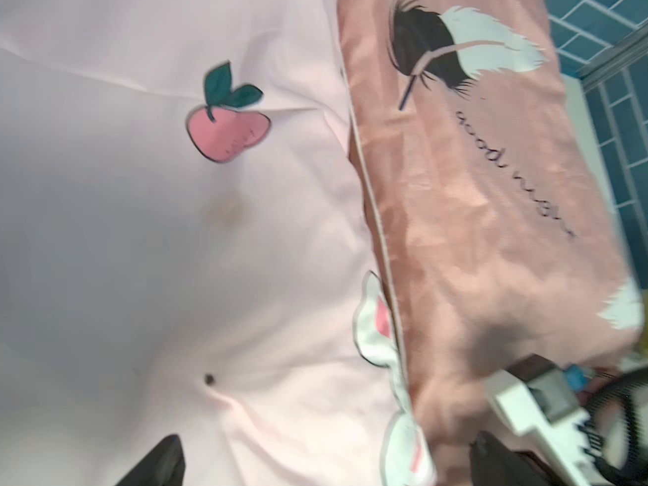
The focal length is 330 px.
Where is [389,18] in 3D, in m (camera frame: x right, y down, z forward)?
(0.062, -0.198, 0.308)

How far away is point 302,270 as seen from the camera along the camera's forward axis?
196 millimetres

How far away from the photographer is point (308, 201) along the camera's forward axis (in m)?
0.210

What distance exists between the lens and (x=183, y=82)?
0.188m

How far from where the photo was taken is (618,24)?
58.0 cm

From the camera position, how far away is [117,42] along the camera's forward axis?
0.571 feet

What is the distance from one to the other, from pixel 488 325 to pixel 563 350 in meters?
0.102

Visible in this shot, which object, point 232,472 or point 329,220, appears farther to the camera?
point 329,220

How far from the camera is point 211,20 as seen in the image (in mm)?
200

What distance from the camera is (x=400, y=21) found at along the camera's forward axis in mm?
316

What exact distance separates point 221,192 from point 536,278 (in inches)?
10.98

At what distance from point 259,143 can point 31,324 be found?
5.33 inches

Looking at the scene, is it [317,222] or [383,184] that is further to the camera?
[383,184]

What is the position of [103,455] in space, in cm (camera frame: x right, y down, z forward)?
(-8.3, 7.5, 12.8)

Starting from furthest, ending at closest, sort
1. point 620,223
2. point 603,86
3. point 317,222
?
point 603,86, point 620,223, point 317,222

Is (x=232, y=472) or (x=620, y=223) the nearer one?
(x=232, y=472)

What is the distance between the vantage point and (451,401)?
0.245m

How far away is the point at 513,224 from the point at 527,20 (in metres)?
0.294

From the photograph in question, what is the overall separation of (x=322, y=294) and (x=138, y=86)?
0.474 ft

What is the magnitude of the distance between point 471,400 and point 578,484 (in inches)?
2.83

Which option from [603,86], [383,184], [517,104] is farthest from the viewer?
[603,86]

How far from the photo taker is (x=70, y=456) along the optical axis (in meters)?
0.123

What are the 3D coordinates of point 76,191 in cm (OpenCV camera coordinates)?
(-11.2, -2.2, 15.3)
